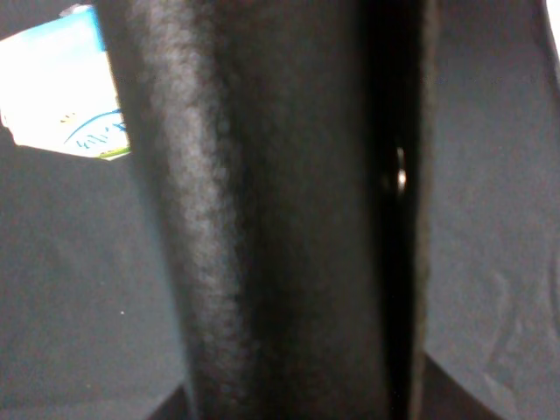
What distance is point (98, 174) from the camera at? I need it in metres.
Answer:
I'd say 0.326 metres.
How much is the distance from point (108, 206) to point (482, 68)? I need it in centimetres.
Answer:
Around 23.3 centimetres, point to point.
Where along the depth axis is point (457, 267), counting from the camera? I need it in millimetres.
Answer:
About 310 millimetres.
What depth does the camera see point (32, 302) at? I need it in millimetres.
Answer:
Roughly 334 millimetres from the viewpoint.
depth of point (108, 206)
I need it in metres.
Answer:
Approximately 0.326 metres.
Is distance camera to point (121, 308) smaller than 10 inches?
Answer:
no
